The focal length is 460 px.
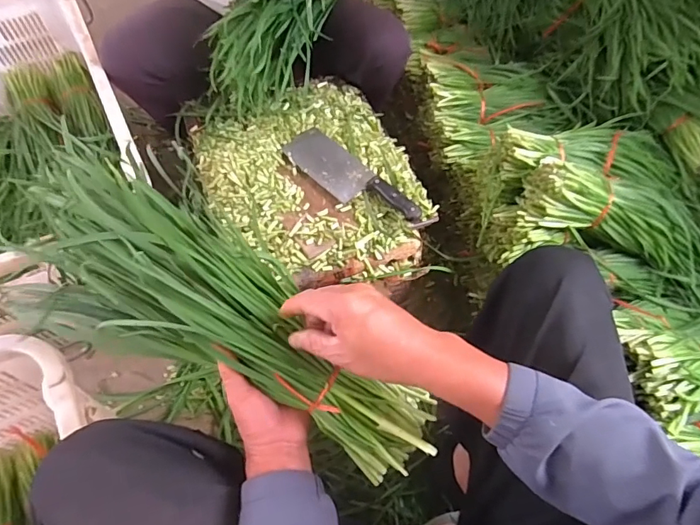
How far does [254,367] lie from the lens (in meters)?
0.458

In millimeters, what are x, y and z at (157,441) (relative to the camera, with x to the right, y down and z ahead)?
(-188, 175, 446)

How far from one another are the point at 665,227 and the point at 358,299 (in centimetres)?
64.4

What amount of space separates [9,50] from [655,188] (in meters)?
1.372

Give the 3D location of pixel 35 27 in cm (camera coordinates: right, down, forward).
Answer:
(-70.1, -52.4, 101.8)

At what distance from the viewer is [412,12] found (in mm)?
1263

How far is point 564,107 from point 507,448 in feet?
2.915

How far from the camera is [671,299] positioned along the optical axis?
0.807 metres

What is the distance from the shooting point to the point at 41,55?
1.051 metres

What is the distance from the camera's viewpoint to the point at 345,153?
2.737ft

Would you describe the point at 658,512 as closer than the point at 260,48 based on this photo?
Yes

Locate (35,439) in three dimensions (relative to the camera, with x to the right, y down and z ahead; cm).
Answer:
(-52.5, 29.5, 76.2)

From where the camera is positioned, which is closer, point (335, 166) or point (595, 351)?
point (595, 351)

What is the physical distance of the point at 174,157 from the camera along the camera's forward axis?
1223 mm

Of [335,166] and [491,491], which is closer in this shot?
[491,491]

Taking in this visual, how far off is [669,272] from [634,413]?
0.542m

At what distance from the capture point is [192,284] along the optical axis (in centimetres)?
43.5

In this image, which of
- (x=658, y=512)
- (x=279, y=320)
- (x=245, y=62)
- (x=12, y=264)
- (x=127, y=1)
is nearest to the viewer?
(x=658, y=512)

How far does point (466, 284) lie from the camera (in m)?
1.023

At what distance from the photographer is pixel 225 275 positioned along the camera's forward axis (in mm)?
464

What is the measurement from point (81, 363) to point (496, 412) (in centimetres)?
85.7

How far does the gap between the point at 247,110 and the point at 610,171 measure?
0.678 metres

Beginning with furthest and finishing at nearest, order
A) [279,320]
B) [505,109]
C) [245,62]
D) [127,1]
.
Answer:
[127,1], [505,109], [245,62], [279,320]
